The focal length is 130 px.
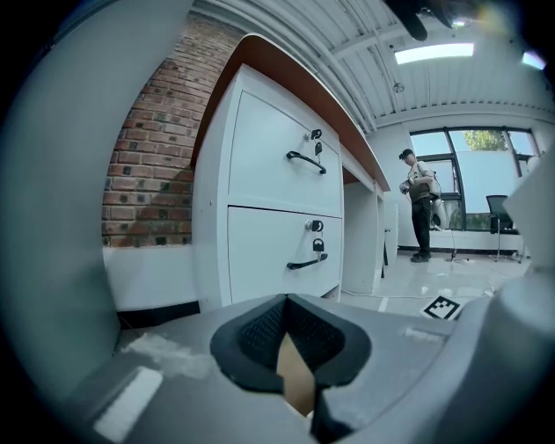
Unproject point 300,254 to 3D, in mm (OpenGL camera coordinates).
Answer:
(41, -58, -229)

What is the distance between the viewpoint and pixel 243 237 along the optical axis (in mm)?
163

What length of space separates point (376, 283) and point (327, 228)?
897mm

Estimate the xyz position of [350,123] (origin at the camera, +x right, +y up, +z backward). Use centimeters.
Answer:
(20.1, 28.0, -29.5)

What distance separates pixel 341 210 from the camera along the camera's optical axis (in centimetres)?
34.0

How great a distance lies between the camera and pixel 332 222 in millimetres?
307

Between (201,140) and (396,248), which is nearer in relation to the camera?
(201,140)

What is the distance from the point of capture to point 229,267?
150 mm

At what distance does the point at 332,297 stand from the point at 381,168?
63.8 cm

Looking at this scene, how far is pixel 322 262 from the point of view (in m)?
0.28

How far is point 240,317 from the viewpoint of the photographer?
67 millimetres

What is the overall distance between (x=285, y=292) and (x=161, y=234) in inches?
23.10

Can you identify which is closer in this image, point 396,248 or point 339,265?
point 339,265

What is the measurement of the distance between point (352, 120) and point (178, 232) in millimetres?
763

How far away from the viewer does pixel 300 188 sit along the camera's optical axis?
0.23m

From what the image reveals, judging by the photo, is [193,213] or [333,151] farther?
[193,213]

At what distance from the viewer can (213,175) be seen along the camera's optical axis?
0.17m

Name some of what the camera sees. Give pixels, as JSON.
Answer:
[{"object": "ceiling lamp", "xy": [435, 54]}]
